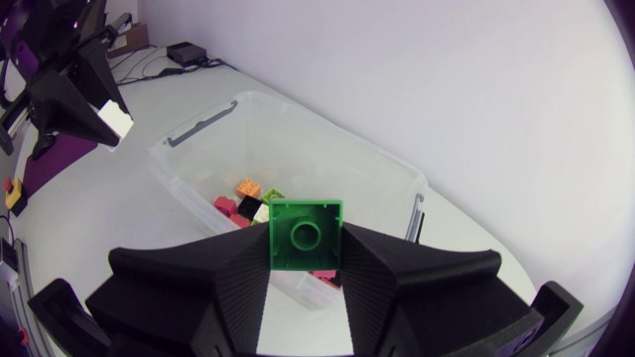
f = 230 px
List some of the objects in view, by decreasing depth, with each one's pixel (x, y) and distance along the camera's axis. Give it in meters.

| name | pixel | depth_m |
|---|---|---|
| orange toy brick | [249, 187] | 0.381 |
| black toy brick | [248, 207] | 0.351 |
| red toy brick | [227, 206] | 0.333 |
| clear plastic bin | [290, 149] | 0.330 |
| red toy brick | [241, 221] | 0.322 |
| red toy brick | [326, 275] | 0.271 |

